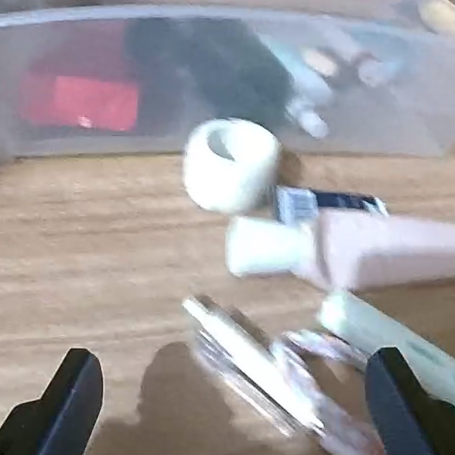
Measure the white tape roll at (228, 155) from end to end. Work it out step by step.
Physical span ≈ 3.8 cm
Opposite edges: (184, 159), (275, 173)
Span in the image = √((275 - 184)² + (173 - 159)²) = 92 px
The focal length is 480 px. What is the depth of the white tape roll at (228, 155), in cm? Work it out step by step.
Depth = focal length · physical span / span in the image = 480 · 3.8 / 92 = 19.8 cm
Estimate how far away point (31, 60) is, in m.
0.168
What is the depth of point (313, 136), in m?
0.227
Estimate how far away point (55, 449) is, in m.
0.079
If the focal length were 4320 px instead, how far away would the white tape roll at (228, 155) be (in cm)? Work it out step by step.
Depth = focal length · physical span / span in the image = 4320 · 3.8 / 92 = 178.4 cm
